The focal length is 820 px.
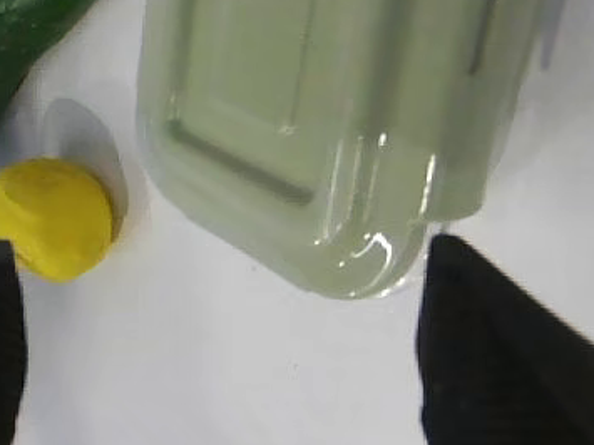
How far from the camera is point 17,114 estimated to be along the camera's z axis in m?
0.400

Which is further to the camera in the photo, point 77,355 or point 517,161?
point 77,355

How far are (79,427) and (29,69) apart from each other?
17.6 cm

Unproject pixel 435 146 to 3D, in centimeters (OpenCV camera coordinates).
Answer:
(2.9, -1.6, 17.2)

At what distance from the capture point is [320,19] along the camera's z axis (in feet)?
0.583

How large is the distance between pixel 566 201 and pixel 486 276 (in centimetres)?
11.3

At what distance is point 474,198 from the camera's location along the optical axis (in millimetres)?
185

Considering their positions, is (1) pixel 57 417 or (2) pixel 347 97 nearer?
(2) pixel 347 97

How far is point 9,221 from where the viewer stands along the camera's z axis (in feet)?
1.093

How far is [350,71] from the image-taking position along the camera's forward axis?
0.572 ft

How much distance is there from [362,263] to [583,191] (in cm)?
6.1

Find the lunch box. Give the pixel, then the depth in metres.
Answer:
(353, 0), 0.170 metres

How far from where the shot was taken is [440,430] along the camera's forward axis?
0.374 feet

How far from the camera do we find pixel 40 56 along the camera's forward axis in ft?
1.163

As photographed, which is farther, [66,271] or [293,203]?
[66,271]

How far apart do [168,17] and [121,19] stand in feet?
0.401

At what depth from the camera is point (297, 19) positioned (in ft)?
0.599

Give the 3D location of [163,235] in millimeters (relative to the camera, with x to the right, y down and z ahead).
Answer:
(-54, 5, 332)
